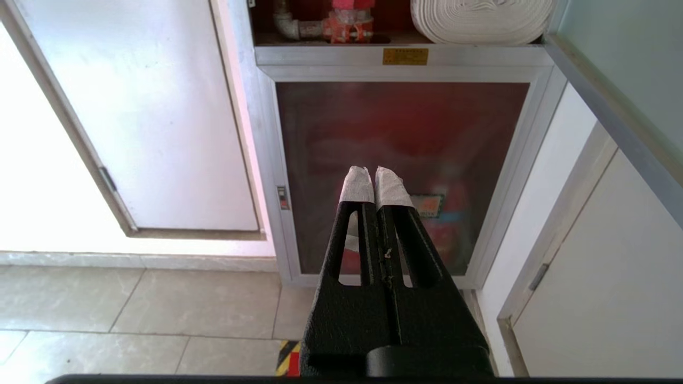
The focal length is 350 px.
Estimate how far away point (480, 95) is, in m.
0.743
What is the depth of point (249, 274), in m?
1.430
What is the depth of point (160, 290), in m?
1.363
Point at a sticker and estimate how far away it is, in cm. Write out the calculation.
Location: (399, 56)
Edge pixels: (383, 56), (427, 57)
Apparent span = sqrt((427 - 383)**2 + (57 - 56)**2) = 44 px
Actual span ~ 8.9 cm
Depth = focal length * actual span / apparent span = 350 * 8.9 / 44 = 70.8 cm
